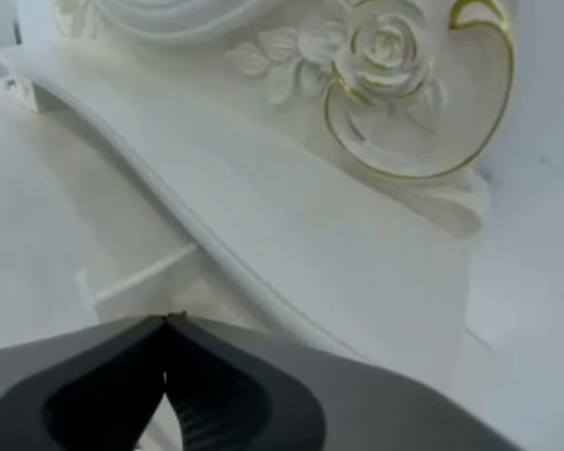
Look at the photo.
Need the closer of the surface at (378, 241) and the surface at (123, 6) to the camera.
The surface at (378, 241).
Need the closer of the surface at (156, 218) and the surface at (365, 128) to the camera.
The surface at (365, 128).
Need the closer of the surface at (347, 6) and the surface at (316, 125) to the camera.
The surface at (347, 6).
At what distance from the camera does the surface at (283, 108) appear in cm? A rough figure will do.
25 cm.
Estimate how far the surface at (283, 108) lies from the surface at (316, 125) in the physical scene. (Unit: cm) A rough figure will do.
3 cm.
